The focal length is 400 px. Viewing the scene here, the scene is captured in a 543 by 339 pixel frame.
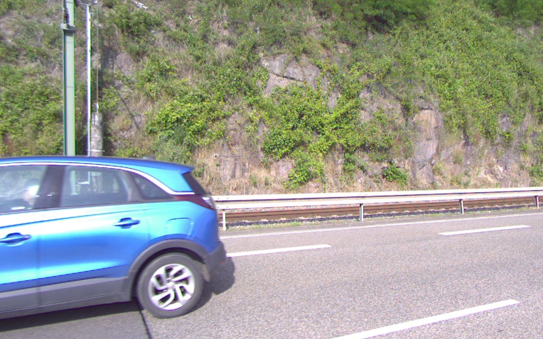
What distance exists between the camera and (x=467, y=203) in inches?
552

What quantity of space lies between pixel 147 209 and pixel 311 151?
1436cm

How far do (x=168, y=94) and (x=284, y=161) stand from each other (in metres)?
5.40

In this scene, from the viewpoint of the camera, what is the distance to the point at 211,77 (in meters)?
16.4

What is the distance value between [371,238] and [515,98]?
74.0ft

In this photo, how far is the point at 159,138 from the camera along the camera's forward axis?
582 inches

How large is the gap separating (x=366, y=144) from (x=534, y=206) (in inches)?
315

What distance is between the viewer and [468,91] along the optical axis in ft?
75.9

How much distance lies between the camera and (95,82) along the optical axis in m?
15.3

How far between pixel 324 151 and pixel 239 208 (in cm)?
1415

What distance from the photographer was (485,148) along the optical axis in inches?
916

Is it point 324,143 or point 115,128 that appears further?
point 324,143

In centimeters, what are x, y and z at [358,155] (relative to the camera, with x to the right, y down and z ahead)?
(412, -64, 1875)

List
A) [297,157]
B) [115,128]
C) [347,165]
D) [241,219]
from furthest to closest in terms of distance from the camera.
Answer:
[347,165], [297,157], [115,128], [241,219]

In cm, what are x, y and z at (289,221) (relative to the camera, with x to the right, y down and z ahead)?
(21, 58, 461)

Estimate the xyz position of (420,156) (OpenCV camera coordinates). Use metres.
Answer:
(7.87, -0.67, 20.67)

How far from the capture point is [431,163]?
21120 millimetres

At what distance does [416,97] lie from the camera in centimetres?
2039

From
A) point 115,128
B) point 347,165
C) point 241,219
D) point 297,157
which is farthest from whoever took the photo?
point 347,165

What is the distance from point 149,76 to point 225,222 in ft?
40.4

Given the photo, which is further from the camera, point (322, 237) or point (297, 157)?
point (297, 157)

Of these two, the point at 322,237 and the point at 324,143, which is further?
the point at 324,143

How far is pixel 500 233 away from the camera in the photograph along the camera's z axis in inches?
319
